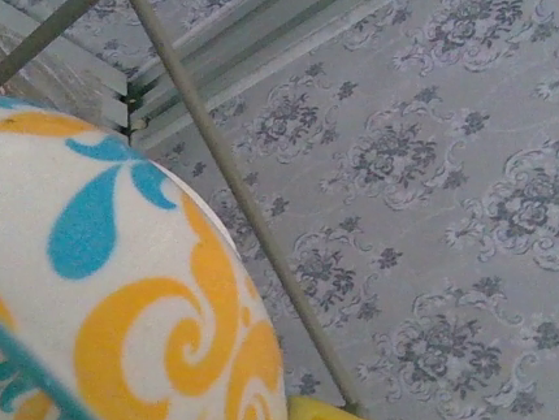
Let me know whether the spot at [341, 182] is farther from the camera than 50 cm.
No.
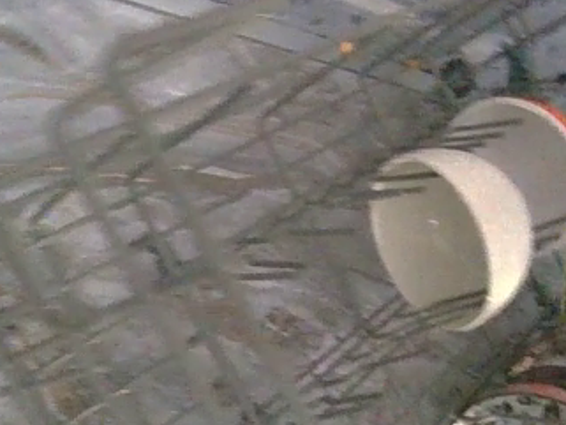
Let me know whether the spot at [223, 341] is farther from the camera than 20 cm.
Yes.
